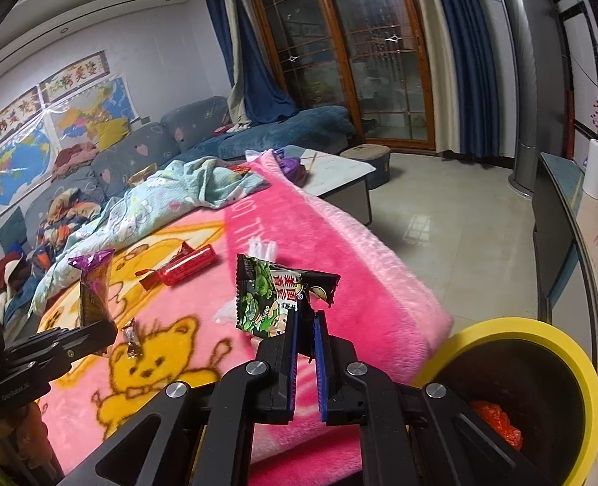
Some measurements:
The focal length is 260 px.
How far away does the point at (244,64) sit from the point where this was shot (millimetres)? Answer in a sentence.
The range from the camera to the point at (244,64) is 2162 mm.

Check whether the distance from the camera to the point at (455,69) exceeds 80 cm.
yep

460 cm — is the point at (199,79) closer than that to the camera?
yep

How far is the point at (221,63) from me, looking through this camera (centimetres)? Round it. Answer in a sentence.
The point at (221,63) has a depth from the camera of 254 cm.

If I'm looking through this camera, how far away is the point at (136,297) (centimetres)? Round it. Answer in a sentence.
The range from the camera to the point at (136,297) is 36 cm.

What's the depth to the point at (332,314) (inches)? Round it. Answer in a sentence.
The distance from the camera to the point at (332,314) is 10 in.

